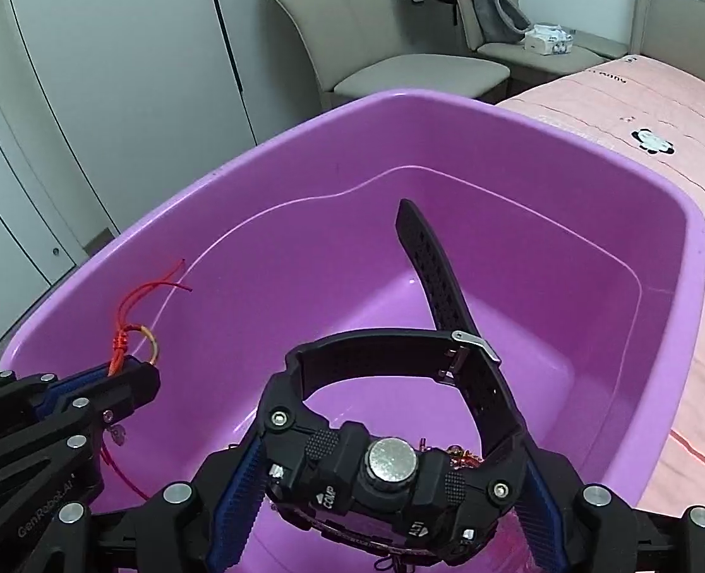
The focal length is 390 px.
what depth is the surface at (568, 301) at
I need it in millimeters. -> 263 mm.
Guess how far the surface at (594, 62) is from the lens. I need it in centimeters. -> It's about 96.0 cm away.
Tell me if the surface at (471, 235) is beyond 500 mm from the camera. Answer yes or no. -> No.
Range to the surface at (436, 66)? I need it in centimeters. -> I'd say 94.0 cm.
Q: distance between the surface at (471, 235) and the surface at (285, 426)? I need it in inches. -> Just about 10.2 in.
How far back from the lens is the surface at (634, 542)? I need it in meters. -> I'd say 0.048 m.
